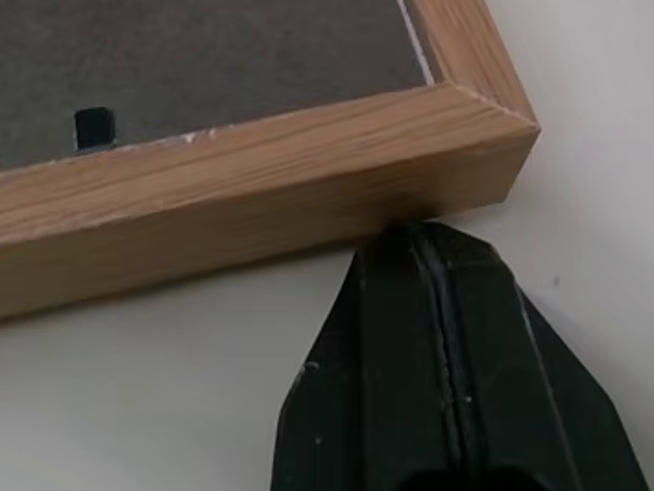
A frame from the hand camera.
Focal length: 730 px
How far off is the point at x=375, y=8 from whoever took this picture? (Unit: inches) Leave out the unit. 3.8
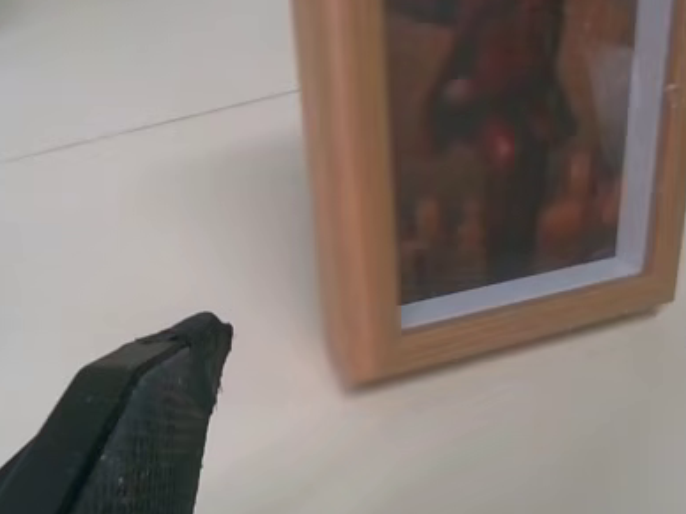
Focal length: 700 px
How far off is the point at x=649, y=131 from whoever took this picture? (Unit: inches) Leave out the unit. 8.1
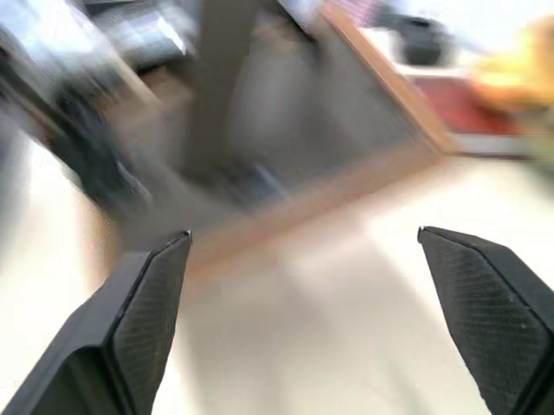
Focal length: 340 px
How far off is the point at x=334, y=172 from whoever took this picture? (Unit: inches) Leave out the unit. 7.5
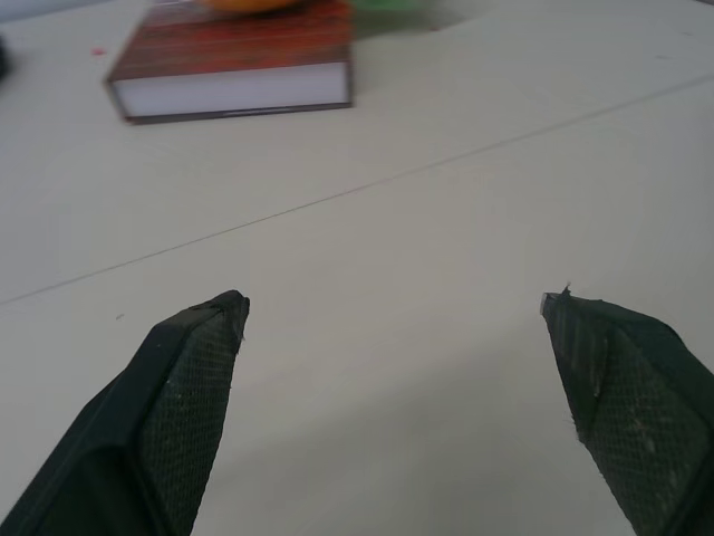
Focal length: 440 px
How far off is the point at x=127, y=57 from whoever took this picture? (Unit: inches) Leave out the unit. 12.3
